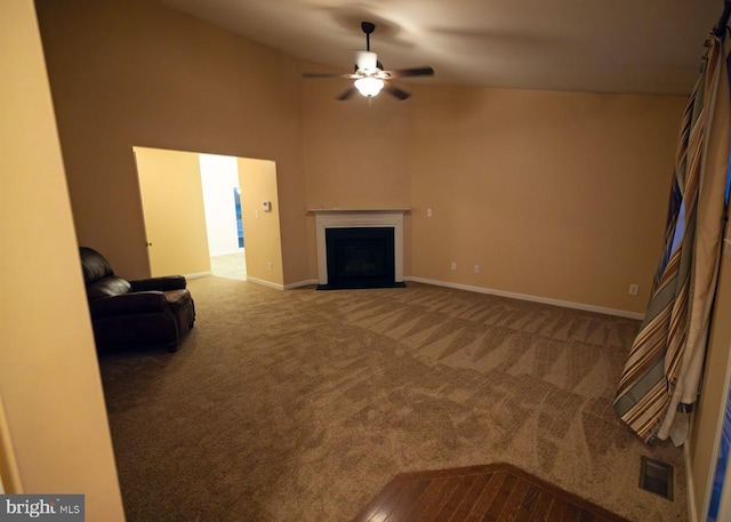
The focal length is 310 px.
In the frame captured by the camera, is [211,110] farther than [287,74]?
No

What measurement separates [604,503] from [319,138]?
5245 mm

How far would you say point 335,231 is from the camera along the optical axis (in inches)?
212

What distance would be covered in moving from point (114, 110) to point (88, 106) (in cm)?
21

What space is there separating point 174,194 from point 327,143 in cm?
304

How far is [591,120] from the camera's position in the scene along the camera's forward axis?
12.8ft

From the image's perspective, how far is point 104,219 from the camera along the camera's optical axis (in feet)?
11.1

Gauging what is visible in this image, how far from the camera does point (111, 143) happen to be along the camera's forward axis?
3.34 metres

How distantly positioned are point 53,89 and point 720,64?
501 centimetres

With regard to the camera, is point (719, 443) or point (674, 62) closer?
point (719, 443)

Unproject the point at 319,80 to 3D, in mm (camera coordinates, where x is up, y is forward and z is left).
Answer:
(2877, 5020, 737)

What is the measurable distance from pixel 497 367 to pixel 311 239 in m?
3.63

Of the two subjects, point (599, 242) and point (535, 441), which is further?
point (599, 242)

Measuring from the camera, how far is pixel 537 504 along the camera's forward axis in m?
1.53

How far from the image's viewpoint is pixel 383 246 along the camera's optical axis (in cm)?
551

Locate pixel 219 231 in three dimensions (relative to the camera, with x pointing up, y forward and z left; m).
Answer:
(0.82, 8.72, 4.03)

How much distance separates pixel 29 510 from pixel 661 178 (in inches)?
206

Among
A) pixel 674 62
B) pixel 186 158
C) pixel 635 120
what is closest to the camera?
pixel 674 62

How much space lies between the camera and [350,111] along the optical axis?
16.9 feet

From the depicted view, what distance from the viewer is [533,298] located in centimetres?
458

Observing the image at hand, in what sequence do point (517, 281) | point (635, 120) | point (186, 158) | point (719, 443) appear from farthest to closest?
point (186, 158)
point (517, 281)
point (635, 120)
point (719, 443)

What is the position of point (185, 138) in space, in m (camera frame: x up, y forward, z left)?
(1.51, 3.89, 2.22)

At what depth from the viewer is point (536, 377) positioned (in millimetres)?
2627
